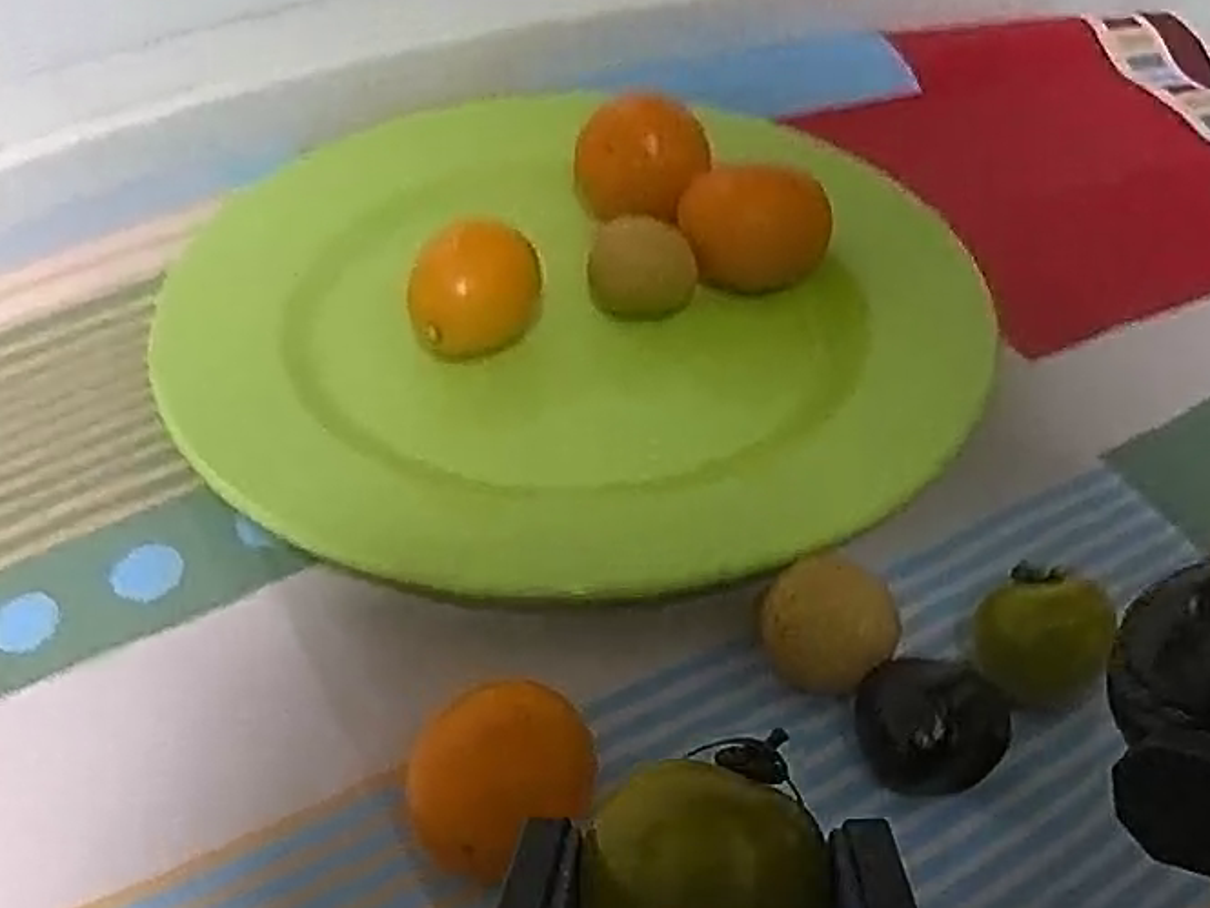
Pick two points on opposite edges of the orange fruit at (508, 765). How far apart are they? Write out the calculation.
Physical size ≈ 3.3 cm
Edge pixels: (416, 834), (578, 714)
Apparent size = sqrt((578 - 416)^2 + (834 - 714)^2) = 202 px
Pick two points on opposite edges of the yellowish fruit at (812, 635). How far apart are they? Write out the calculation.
Physical size ≈ 2.6 cm
Edge pixels: (775, 669), (878, 576)
Apparent size = sqrt((878 - 775)^2 + (669 - 576)^2) = 139 px
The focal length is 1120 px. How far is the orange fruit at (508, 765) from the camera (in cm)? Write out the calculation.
Depth = focal length * physical size / apparent size = 1120 * 3.3 / 202 = 18.3 cm
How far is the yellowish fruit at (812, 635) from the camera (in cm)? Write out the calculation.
Depth = focal length * physical size / apparent size = 1120 * 2.6 / 139 = 20.9 cm
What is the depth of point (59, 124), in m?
0.284
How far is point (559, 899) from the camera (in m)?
0.110
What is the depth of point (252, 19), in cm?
30.2
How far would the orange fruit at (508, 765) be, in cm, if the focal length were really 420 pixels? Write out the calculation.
Depth = focal length * physical size / apparent size = 420 * 3.3 / 202 = 6.9 cm
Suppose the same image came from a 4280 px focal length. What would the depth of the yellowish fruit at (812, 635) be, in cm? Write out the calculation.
Depth = focal length * physical size / apparent size = 4280 * 2.6 / 139 = 80.1 cm
